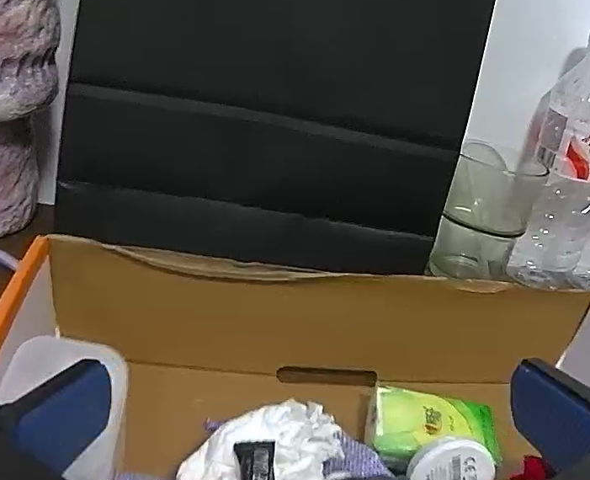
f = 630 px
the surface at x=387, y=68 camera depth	370 millimetres
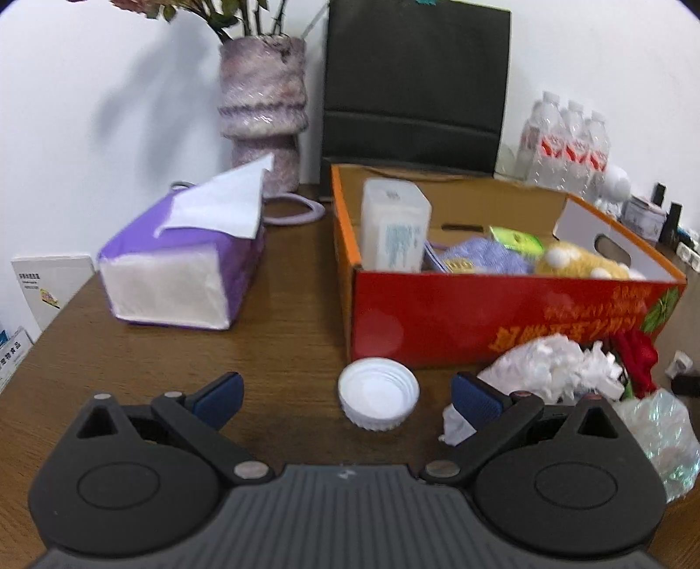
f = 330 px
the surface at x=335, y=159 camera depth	412 millimetres
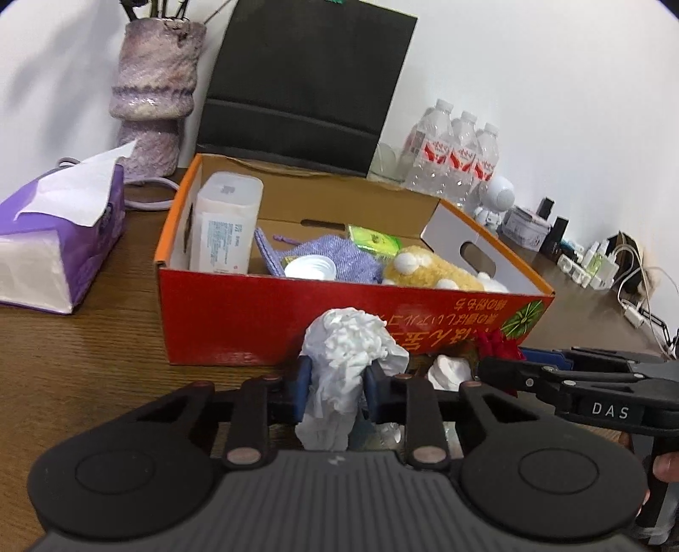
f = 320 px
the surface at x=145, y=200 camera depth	328 millimetres
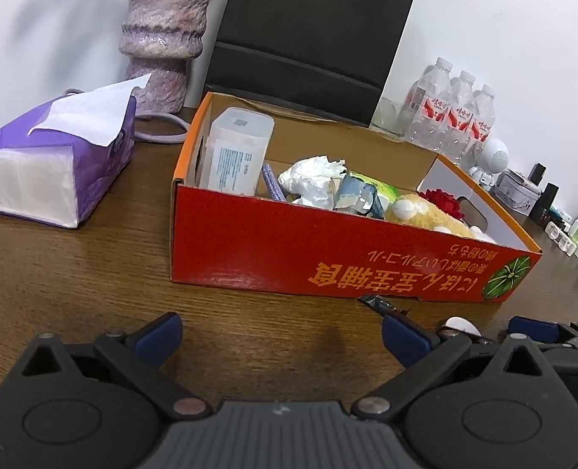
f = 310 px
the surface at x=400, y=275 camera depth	207 millimetres
